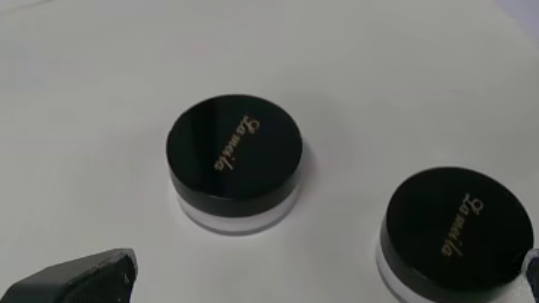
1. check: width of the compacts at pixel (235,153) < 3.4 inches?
Yes.
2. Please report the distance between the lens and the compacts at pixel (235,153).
Roughly 8.5 inches.
